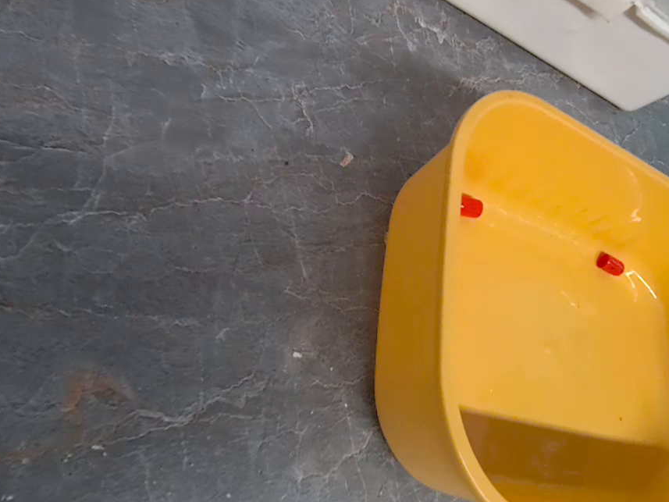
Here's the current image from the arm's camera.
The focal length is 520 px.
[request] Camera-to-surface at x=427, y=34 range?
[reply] roughly 29.8 centimeters
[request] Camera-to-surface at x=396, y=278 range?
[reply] roughly 21.5 centimeters
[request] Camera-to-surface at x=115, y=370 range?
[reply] roughly 18.1 centimeters
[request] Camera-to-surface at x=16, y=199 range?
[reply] roughly 18.0 centimeters
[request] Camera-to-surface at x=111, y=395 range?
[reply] roughly 17.8 centimeters
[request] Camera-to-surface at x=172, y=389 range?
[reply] roughly 18.7 centimeters
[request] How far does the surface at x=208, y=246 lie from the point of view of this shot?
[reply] roughly 20.7 centimeters
